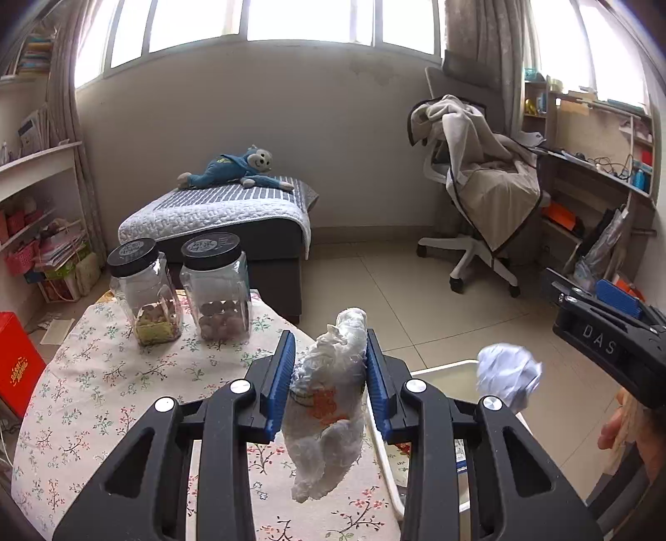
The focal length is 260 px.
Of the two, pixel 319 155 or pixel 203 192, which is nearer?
pixel 203 192

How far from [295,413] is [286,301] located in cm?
66.1

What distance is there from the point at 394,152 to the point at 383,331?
88.0cm

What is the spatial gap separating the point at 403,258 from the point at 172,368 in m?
1.104

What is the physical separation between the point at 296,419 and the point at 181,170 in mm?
1241

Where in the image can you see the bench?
[83,395]

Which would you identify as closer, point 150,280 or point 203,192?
point 150,280

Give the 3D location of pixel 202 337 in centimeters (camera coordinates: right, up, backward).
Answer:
(-20.8, -10.1, -38.1)

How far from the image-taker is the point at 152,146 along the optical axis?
0.879 m

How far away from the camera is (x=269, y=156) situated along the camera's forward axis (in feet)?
2.831

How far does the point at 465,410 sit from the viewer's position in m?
0.069

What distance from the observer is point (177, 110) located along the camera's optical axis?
0.828m

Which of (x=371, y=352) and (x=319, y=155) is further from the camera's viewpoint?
(x=319, y=155)

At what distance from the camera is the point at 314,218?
4.120 feet

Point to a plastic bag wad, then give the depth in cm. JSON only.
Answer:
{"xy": [329, 400], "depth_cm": 9.1}

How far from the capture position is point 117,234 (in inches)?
40.50

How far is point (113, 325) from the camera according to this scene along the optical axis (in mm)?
376

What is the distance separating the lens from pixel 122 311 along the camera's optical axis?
40.6 centimetres

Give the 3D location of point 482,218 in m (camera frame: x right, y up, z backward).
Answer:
(0.522, 0.194, -0.745)
